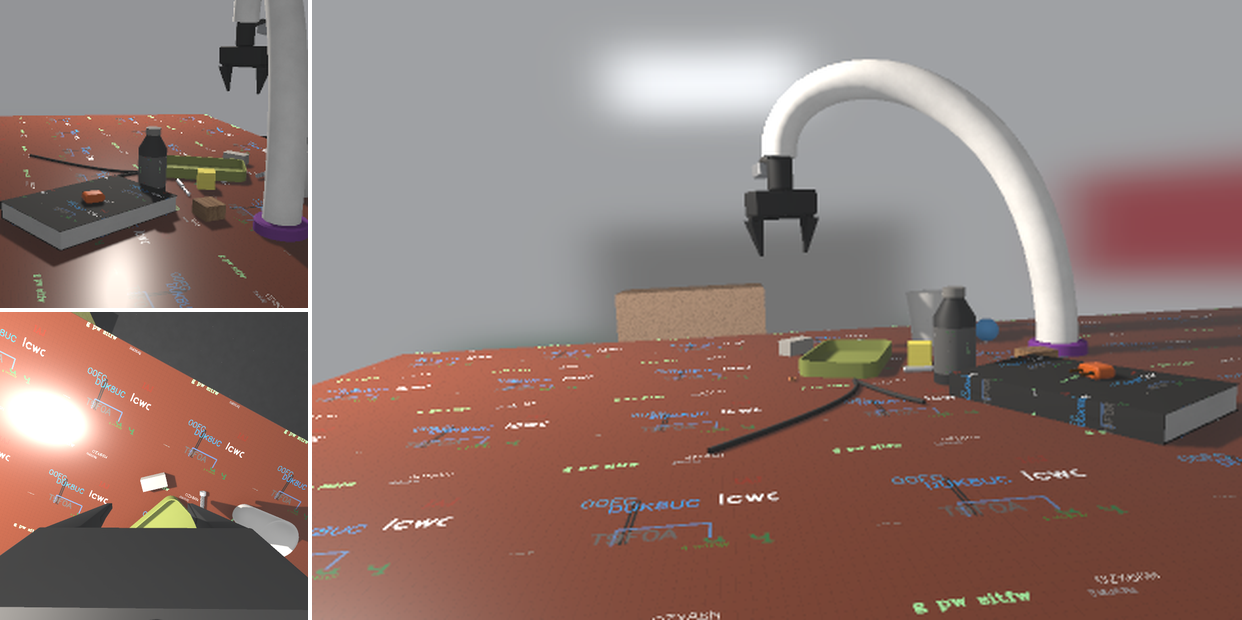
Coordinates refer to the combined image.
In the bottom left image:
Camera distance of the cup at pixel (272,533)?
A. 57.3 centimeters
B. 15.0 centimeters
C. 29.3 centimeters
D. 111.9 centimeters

C

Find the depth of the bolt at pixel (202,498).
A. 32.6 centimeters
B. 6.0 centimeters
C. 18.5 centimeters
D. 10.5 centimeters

A

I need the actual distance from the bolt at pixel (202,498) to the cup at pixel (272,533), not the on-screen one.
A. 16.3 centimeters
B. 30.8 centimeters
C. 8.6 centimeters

A

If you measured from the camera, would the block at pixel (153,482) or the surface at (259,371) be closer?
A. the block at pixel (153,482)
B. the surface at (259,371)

A

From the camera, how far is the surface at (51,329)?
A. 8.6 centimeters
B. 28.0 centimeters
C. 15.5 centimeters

B

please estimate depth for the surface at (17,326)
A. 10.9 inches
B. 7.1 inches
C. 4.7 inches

A

